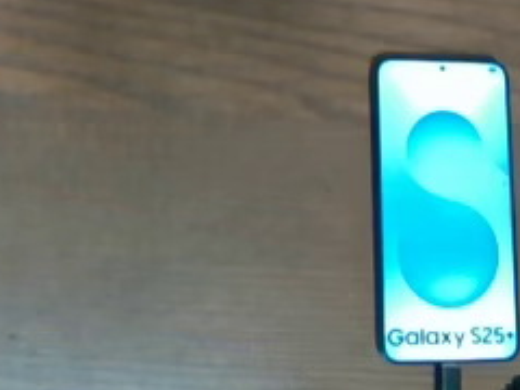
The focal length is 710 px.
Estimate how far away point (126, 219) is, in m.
0.348
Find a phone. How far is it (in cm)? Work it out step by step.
Position in the image: (443, 120)
Endpoints: (440, 57), (449, 361)
Apparent size = √((449 − 440)² + (361 − 57)²) = 304 px
Physical size ≈ 15.7 cm
Distance = focal length × physical size / apparent size = 710 × 15.7 / 304 = 36.7 cm
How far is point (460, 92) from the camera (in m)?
0.371
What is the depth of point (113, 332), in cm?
34.2
